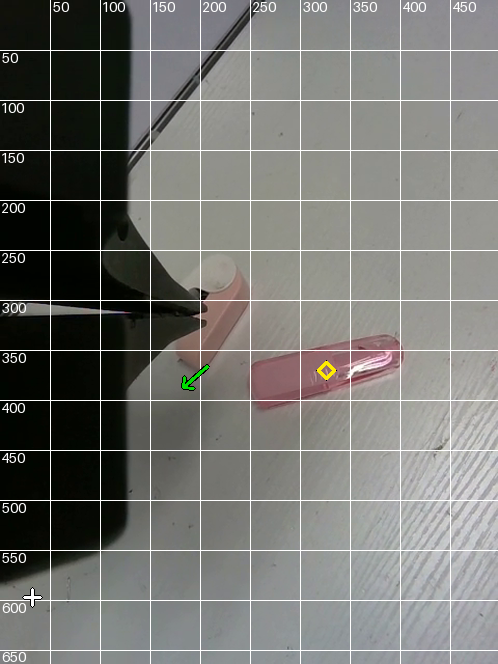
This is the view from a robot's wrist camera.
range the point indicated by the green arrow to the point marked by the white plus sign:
14.9cm.
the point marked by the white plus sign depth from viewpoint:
23.5cm.
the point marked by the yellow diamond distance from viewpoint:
22.0cm.
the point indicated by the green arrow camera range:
25.4cm.
